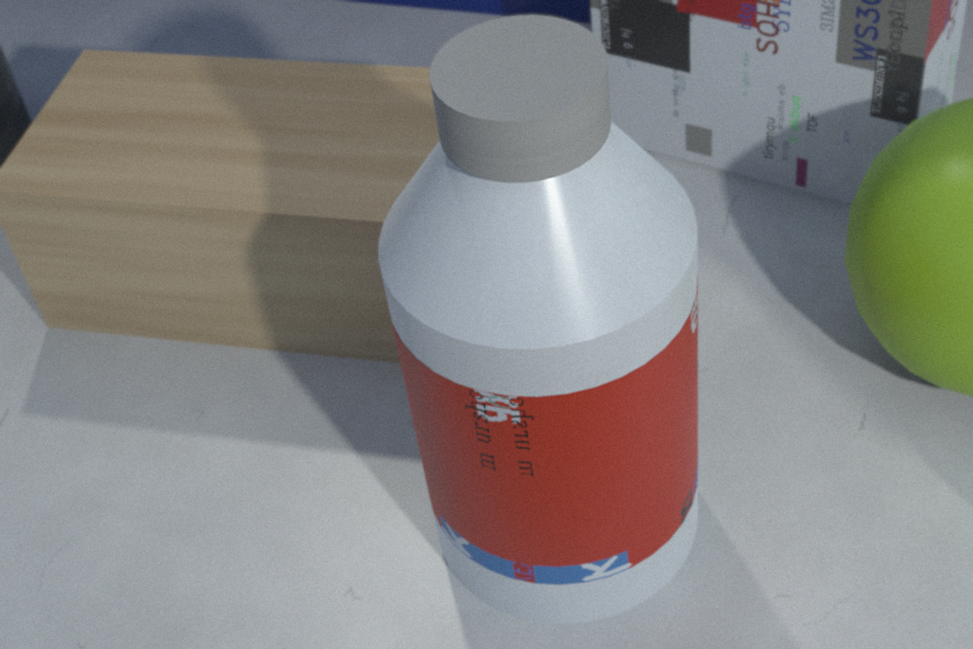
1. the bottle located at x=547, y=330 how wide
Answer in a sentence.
To fit around the bottle located at x=547, y=330, the fingers should spread 5.7 centimeters.
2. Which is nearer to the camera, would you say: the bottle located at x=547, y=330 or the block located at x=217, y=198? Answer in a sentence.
When the bottle located at x=547, y=330 and the block located at x=217, y=198 are compared by distance to the camera, the closer is the bottle.
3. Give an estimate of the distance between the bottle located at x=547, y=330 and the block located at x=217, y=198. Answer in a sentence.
The bottle located at x=547, y=330 and the block located at x=217, y=198 are 12.7 centimeters apart.
